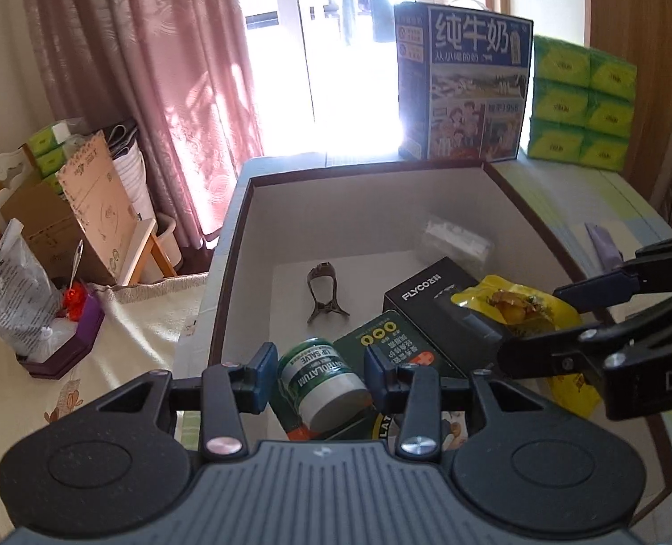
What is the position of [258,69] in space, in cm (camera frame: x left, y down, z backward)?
(33.0, -88.9, -123.0)

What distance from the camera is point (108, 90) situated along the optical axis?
1068 millimetres

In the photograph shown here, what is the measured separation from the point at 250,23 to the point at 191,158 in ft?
2.240

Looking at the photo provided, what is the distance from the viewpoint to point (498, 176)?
0.288m

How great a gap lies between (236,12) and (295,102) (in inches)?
20.86

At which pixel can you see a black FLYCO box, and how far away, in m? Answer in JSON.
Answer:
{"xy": [436, 316], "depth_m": 0.263}

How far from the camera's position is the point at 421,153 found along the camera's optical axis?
49.4 cm

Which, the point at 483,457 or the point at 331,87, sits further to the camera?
the point at 331,87

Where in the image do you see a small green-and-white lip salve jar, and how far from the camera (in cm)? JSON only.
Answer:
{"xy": [324, 383], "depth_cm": 12.4}

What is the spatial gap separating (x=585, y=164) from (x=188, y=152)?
1462mm

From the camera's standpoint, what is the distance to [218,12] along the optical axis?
0.939 meters

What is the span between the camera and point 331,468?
0.054 m

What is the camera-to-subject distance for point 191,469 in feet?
0.165

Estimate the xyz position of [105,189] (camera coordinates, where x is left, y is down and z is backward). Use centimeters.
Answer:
(75.7, -27.3, -88.0)

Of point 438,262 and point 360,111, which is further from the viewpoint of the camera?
point 360,111

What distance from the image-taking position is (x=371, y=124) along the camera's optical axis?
5.204 ft

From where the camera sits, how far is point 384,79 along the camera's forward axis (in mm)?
1470

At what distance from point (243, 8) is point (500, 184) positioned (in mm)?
1369

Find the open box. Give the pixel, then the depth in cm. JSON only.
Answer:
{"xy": [445, 164], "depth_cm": 31.4}

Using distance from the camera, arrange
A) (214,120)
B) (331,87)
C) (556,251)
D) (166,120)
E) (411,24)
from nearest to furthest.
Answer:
(556,251) < (411,24) < (166,120) < (214,120) < (331,87)
